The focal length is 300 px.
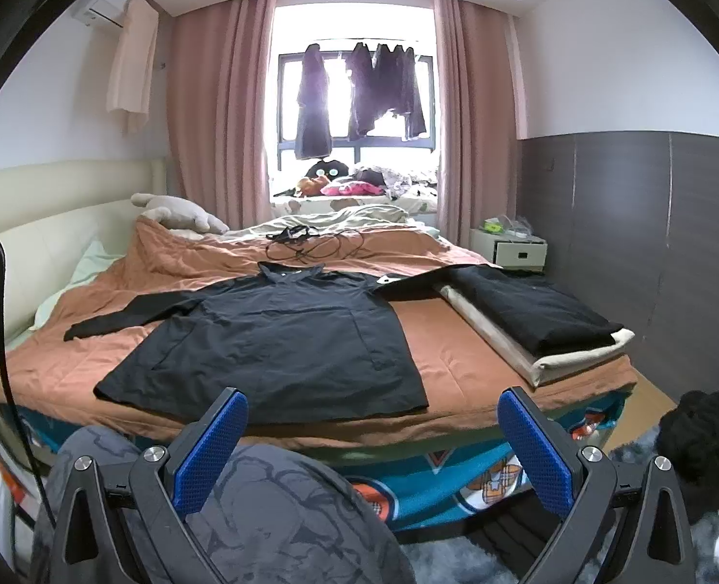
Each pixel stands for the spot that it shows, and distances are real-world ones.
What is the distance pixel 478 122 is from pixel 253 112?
1.50 meters

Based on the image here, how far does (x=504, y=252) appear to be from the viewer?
165.5 centimetres

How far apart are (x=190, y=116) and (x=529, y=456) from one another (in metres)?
2.32

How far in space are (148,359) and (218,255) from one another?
71.9cm

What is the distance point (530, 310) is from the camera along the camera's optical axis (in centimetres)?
44.9

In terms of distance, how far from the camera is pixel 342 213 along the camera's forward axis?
1.67 meters

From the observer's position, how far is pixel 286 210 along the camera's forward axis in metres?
1.93

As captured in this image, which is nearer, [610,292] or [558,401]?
[558,401]

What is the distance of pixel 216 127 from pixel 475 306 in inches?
76.34

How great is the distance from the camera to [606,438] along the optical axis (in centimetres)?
46.3

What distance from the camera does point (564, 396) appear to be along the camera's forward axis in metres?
0.40

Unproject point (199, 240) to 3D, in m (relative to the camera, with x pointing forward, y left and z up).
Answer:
(1.211, 0.725, 0.237)

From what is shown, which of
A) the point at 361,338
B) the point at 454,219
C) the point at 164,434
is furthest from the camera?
the point at 454,219

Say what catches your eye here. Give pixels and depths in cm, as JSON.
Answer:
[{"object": "white bedside cabinet", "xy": [513, 252], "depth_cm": 165.7}]

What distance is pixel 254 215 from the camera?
188.1cm

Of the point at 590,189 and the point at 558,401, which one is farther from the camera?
the point at 590,189

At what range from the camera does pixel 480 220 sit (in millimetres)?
1951

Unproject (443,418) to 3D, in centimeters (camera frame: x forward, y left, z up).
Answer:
(38.7, -11.9, -17.9)
